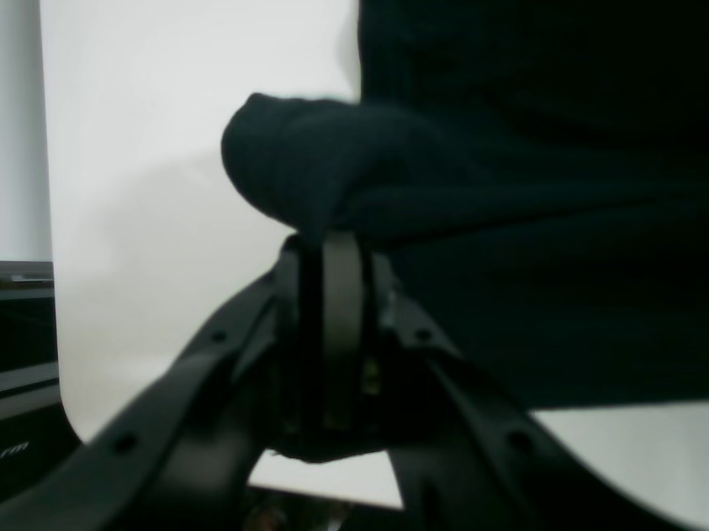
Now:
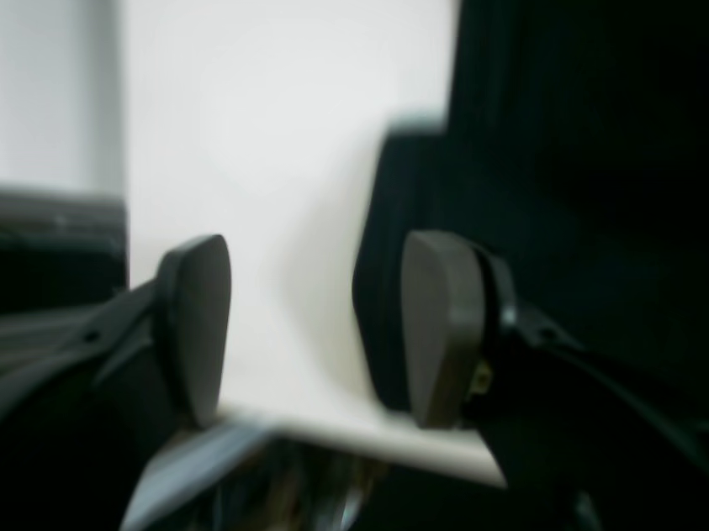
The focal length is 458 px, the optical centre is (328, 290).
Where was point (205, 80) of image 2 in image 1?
[137, 158]
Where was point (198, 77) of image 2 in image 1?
[131, 156]
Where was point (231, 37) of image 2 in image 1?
[160, 119]
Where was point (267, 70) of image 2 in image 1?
[194, 150]
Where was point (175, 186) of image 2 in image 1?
[113, 259]
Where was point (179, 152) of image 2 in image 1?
[116, 226]
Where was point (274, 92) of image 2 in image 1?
[202, 169]
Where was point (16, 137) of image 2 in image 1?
out of view
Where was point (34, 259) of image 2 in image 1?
out of view
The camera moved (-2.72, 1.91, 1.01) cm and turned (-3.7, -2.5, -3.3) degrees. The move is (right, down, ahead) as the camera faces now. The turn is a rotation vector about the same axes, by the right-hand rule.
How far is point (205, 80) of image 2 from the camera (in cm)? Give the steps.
Match in image 1: (137, 158)
Lens distortion: small
Corrected for the turn = (137, 158) rotated by (3.7, 2.5, 3.3) degrees = (165, 117)
Disparity in x = 165 − 205 = -40 px
Pixels from centre = 165 − 328 = -163 px
Depth = (focal length × move right − pixels from centre × move ahead) ÷ disparity = (458 × (-2.72) − (-163) × 1.01) ÷ (-40) = (-1245.76 − (-164.63)) ÷ (-40) = -1081.13 ÷ (-40) = 27.0 cm
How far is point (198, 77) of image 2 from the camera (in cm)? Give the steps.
Match in image 1: (131, 156)
Lens distortion: small
Corrected for the turn = (131, 156) rotated by (3.7, 2.5, 3.3) degrees = (159, 115)
Disparity in x = 159 − 198 = -39 px
Pixels from centre = 159 − 328 = -169 px
Depth = (focal length × move right − pixels from centre × move ahead) ÷ disparity = (458 × (-2.72) − (-169) × 1.01) ÷ (-39) = (-1245.76 − (-170.69)) ÷ (-39) = -1075.07 ÷ (-39) = 27.6 cm
